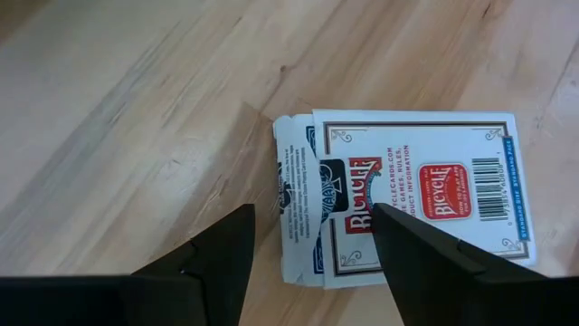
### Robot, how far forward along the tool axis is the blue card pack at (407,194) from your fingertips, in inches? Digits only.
0.3

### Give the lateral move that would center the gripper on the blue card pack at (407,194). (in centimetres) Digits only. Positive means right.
3.5

